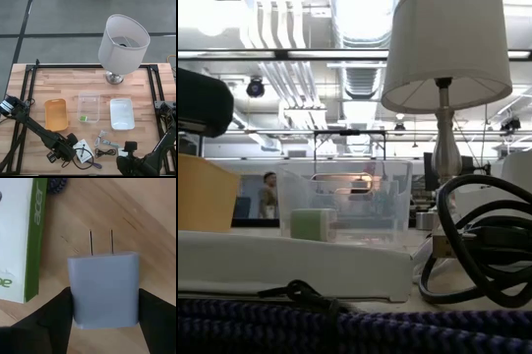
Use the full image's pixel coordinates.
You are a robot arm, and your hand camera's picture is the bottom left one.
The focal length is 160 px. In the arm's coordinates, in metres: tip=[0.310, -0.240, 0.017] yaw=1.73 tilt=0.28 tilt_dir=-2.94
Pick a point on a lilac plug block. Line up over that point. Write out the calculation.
Lilac plug block: pixel (103, 288)
Where the gripper would land: (105, 295)
Error right in the image ≈ -0.003 m
Error up in the image ≈ 0.009 m
Image right, in the arm's axes = (cos(yaw), sin(yaw)) = (cos(1.73), sin(1.73)) = (-0.159, 0.987)
Image up, in the arm's axes = (-sin(yaw), cos(yaw)) = (-0.987, -0.159)
Move = error right × image right + error up × image up = -0.003 × (-0.159, 0.987) + 0.009 × (-0.987, -0.159) = (-0.008, -0.004) m
New position = tip + move = (0.310, -0.240) + (-0.008, -0.004) = (0.302, -0.244) m
Distance to move = √((-0.008)² + (-0.004)²) = 0.009 m
Lined up already (within 0.02 m)? 0.009 < 0.02, so yes
